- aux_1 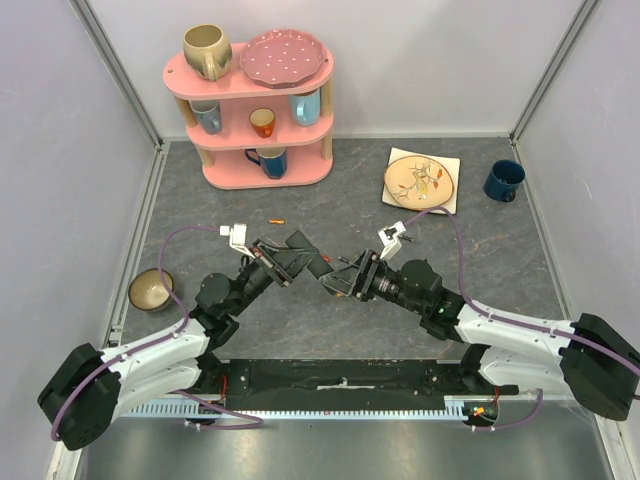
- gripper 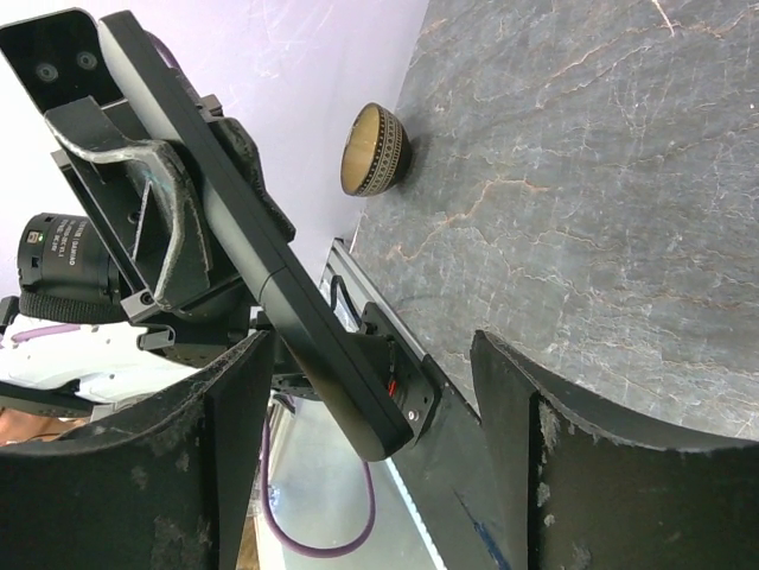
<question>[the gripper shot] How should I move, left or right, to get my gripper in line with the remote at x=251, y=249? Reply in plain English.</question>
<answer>For the remote at x=251, y=249, it's left.</answer>
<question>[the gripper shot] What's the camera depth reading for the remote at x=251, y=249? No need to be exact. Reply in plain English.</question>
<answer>Roughly 5 inches from the viewpoint.</answer>
